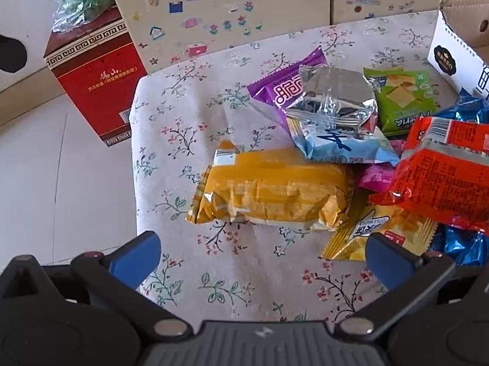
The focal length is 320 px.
(1) Give me the width of the yellow waffle packet @ (275, 188), please.
A: 0.039 m
B: 0.056 m
Solution: B: 0.056 m
(2) Do you think the cardboard box @ (96, 63) or the yellow waffle packet @ (275, 188) is closer to the camera?
A: the yellow waffle packet
B: the cardboard box
Solution: A: the yellow waffle packet
(3) Guess the length of the yellow waffle packet @ (275, 188).
A: 0.119 m
B: 0.224 m
C: 0.063 m
Solution: A: 0.119 m
